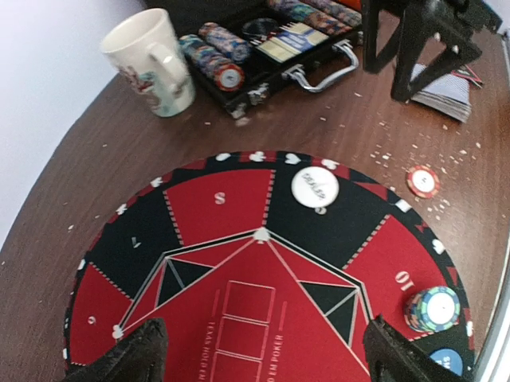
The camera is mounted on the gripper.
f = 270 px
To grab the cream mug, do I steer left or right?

left

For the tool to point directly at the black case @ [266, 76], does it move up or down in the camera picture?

up

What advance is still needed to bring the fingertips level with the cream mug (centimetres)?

approx. 23.8 cm

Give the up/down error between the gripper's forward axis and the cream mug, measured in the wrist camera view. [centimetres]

up 13.8 cm

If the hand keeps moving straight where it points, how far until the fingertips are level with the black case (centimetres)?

approx. 29.6 cm

